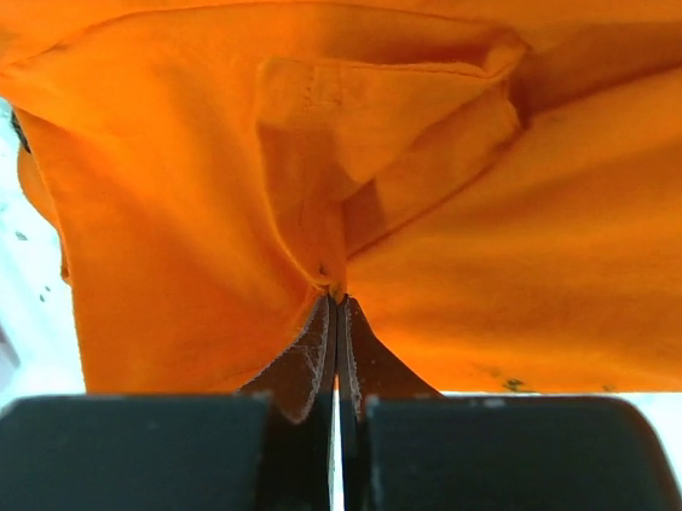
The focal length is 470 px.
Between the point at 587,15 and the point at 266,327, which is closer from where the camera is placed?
the point at 587,15

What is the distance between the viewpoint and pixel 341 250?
16.3cm

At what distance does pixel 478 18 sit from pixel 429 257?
0.071m

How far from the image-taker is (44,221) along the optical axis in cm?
25.1

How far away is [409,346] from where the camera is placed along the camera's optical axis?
17.0cm

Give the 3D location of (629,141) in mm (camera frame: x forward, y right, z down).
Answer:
(115, 71, -28)

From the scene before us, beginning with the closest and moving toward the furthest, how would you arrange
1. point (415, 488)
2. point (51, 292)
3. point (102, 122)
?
point (415, 488)
point (102, 122)
point (51, 292)

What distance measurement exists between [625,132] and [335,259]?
0.092 m

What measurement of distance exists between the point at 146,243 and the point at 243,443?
0.184m

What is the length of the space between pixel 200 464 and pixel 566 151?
0.121m

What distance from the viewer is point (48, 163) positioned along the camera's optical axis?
0.664ft

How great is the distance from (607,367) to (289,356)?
0.103 metres

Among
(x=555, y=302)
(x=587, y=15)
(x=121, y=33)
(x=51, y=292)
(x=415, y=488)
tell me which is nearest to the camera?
(x=415, y=488)

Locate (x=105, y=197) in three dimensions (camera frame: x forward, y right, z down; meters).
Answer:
(0.202, -0.101, -0.025)

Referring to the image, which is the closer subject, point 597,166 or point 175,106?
point 597,166

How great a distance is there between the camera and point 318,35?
0.468 feet

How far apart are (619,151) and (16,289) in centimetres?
33.0

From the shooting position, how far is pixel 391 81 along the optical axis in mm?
131

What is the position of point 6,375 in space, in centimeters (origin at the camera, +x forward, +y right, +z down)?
(32.6, -23.0, 8.2)

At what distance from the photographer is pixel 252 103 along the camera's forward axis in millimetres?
160

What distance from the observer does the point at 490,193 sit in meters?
0.137

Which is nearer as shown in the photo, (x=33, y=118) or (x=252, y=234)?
(x=252, y=234)

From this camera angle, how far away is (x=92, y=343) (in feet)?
0.652
